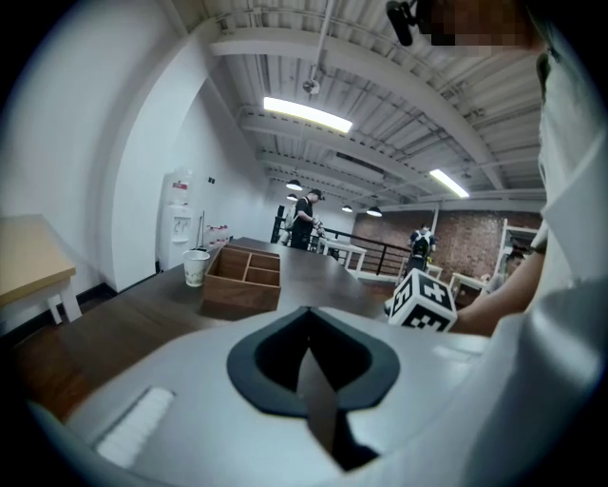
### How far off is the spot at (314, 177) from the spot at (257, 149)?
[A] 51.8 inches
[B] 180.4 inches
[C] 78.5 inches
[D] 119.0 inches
[C]

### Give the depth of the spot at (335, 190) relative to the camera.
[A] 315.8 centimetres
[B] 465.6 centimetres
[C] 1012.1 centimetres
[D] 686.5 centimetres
[B]

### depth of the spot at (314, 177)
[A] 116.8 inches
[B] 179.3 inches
[B]

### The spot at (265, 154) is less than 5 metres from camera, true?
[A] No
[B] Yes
[B]

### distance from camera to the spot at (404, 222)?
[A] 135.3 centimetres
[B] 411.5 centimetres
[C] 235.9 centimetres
[B]

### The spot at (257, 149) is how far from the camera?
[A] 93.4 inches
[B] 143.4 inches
[B]

